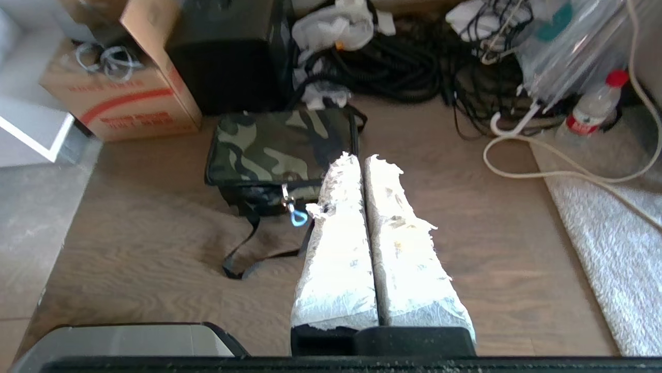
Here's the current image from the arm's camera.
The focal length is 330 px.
| estimated depth of the surface at x=129, y=101 | 0.85 meters |
| depth at the surface at x=238, y=241 | 0.79 meters |
| closest between the surface at x=624, y=18 and the surface at x=474, y=50 | the surface at x=624, y=18 |
| the surface at x=169, y=277 depth from viewpoint | 0.77 meters |
